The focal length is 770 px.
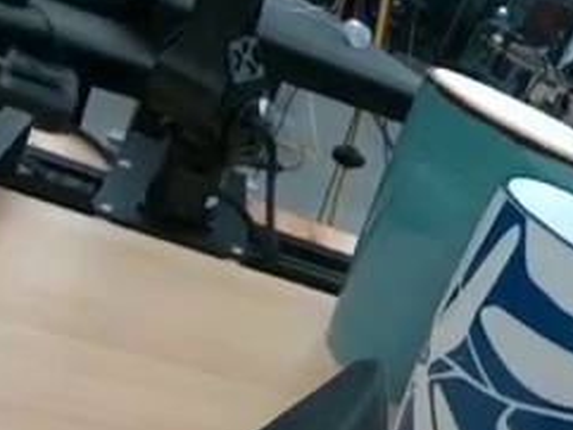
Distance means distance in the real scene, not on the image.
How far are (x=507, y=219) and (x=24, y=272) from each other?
17.2 centimetres

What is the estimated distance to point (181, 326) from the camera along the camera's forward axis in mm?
296

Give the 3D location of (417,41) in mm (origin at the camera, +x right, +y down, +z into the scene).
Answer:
(835, -1099, 4861)

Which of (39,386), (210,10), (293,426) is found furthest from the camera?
(210,10)

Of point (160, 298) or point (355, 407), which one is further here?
point (160, 298)

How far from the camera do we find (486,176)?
0.827 feet

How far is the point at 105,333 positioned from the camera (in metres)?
0.275

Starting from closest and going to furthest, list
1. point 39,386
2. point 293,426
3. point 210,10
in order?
point 293,426, point 39,386, point 210,10

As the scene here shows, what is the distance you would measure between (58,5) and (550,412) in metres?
0.884

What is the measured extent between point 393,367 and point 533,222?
0.361ft

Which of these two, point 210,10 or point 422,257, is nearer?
point 422,257

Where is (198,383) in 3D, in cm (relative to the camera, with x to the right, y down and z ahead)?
(-2.8, 5.6, 26.7)

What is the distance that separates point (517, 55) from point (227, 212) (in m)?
4.328

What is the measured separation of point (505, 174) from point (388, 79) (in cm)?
92.5

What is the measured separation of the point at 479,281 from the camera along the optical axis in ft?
0.695

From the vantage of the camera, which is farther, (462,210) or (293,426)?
(462,210)

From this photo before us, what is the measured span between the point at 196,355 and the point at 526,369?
0.413 ft

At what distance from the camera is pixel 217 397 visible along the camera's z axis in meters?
0.264

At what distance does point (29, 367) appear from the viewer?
9.68 inches

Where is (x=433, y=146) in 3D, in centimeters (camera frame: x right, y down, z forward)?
(5.2, -2.4, 26.9)

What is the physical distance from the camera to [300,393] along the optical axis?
284 millimetres

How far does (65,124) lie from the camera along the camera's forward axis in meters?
0.401

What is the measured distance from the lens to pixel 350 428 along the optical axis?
8.1cm
